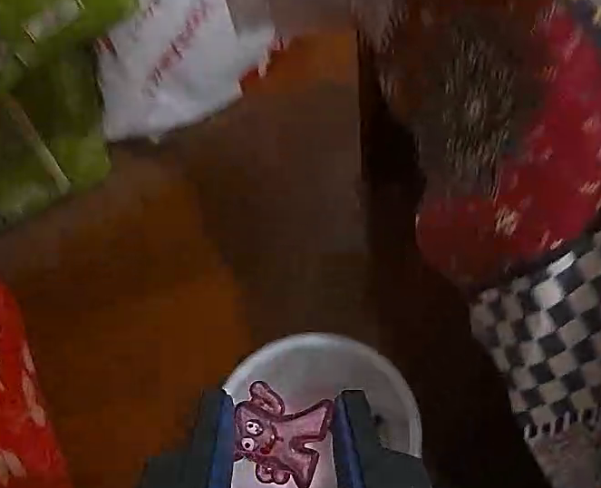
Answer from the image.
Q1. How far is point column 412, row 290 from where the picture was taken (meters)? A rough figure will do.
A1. The depth is 0.71 m.

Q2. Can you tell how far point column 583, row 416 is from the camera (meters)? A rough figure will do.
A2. About 0.30 m.

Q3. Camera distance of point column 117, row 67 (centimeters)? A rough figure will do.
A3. Point column 117, row 67 sits about 77 cm away.

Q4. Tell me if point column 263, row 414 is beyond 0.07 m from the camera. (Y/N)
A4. Y

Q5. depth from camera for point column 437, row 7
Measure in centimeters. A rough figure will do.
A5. That's 32 cm.

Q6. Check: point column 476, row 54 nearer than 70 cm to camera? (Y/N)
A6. Y

